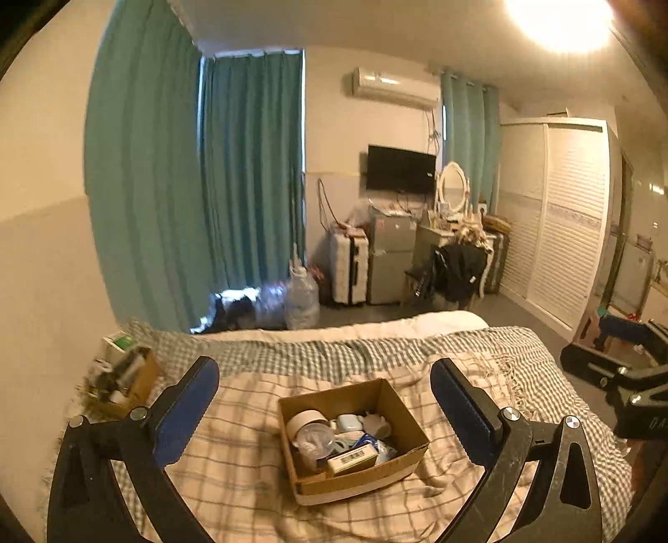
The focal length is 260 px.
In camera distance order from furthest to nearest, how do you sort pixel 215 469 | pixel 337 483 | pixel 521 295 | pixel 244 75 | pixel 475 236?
1. pixel 521 295
2. pixel 244 75
3. pixel 475 236
4. pixel 215 469
5. pixel 337 483

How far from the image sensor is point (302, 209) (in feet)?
7.576

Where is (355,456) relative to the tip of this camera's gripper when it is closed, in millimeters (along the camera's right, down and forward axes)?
(47, 215, 186)

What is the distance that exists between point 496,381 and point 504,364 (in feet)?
0.324

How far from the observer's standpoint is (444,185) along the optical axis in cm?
229.6

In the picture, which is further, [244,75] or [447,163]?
[447,163]

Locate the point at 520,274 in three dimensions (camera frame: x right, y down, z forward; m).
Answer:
(2.142, -0.133, 2.211)

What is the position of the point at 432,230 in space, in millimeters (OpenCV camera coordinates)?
(996, -510, 2180)

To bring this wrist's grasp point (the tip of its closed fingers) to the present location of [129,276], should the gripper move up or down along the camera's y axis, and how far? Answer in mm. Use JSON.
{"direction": "up", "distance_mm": 78}

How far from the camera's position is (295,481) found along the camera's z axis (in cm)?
27.6

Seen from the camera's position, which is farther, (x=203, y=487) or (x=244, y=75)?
(x=244, y=75)

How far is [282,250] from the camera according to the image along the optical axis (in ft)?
8.080

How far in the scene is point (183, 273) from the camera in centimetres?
162.0

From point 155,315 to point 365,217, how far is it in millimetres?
1846

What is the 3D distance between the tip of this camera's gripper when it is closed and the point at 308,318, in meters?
1.866

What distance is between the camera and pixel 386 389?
1.562 ft

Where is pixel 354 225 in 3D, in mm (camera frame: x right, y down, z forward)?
(270, -547, 2273)

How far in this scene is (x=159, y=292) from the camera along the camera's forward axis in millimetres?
1227

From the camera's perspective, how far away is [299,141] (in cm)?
206.0

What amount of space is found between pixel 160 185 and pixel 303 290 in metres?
1.241

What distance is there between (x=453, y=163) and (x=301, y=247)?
180.5cm

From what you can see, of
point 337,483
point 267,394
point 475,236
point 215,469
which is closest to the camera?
point 337,483

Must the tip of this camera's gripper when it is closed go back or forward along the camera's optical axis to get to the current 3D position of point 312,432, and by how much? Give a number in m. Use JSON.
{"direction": "forward", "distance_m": 0.254}

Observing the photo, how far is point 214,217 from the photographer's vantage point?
2.173 metres

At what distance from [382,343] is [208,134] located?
2250 millimetres

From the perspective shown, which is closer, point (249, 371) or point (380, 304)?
point (249, 371)

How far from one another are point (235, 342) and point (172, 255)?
104.3 centimetres
